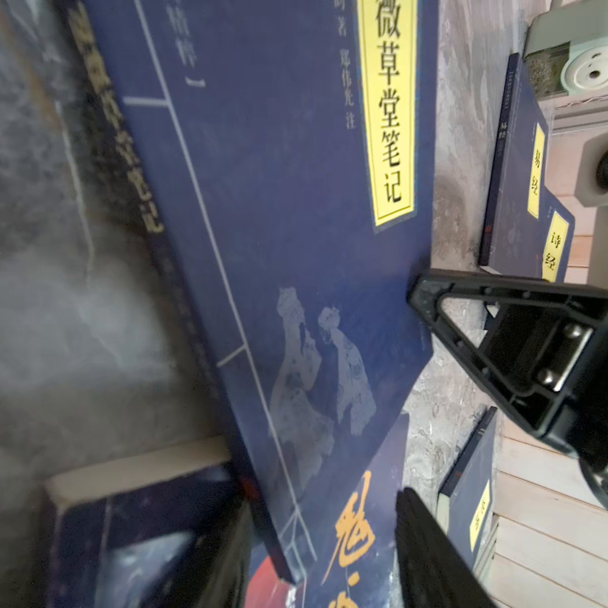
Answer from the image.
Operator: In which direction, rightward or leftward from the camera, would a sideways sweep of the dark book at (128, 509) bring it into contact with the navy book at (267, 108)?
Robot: rightward
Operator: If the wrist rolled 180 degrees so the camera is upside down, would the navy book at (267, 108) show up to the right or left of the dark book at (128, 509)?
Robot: left
